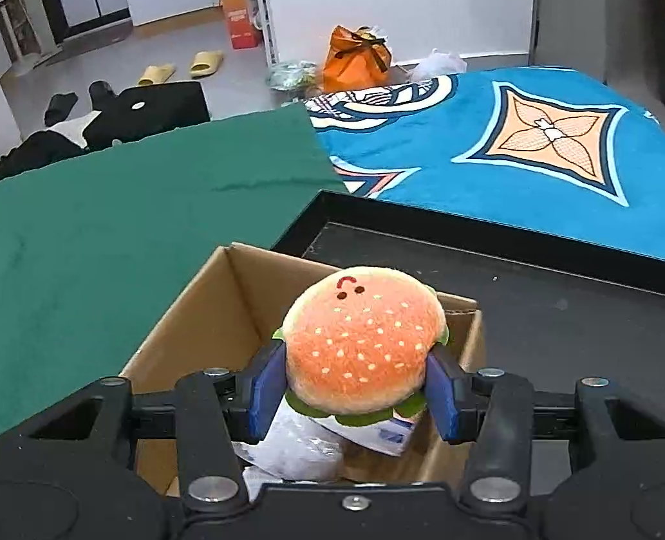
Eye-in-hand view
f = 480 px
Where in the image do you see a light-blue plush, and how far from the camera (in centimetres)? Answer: I'd need a view that shows the light-blue plush, and this one doesn't.
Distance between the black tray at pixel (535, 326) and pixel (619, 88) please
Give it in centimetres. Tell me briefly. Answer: About 50.6 centimetres apart.
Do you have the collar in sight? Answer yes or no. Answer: no
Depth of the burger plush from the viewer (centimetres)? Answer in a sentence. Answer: I'd say 12.4 centimetres.
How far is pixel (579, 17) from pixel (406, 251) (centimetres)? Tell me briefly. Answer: 126.4 centimetres or so.
